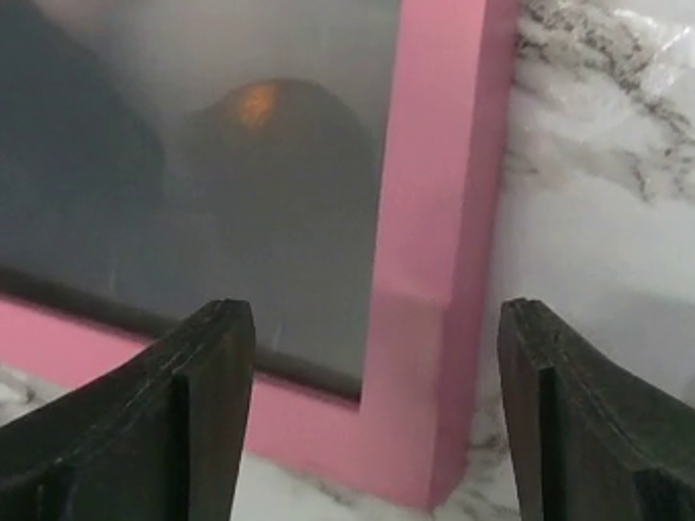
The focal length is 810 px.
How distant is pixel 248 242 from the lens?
0.223 metres

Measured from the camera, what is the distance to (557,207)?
0.179 metres

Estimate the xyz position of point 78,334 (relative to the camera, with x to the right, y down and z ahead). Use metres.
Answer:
(-0.077, 0.021, 0.240)

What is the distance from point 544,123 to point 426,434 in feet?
0.248

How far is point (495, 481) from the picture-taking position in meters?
0.198

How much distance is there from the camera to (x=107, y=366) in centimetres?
23.5

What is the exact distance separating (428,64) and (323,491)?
121 mm

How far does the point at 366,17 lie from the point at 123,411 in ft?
0.430

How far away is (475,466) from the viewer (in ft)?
0.657

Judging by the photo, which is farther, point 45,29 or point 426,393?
point 45,29

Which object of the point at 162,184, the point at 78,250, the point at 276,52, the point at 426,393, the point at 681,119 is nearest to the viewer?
the point at 681,119

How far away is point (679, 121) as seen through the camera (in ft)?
0.534

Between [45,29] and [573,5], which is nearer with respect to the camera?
[573,5]

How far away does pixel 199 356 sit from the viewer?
11.8 centimetres

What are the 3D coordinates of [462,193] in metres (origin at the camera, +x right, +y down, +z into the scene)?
(0.025, -0.015, 0.172)

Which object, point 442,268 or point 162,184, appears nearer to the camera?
point 442,268

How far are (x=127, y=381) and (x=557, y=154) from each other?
4.40 inches

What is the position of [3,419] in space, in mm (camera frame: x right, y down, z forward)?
(-121, 56, 295)

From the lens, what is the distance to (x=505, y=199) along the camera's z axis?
18.6 centimetres

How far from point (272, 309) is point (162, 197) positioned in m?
0.047

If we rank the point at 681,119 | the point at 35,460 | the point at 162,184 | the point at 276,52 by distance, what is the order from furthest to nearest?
the point at 162,184 > the point at 276,52 > the point at 681,119 > the point at 35,460

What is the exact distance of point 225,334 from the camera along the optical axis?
5.24 inches

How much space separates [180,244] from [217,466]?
115 mm
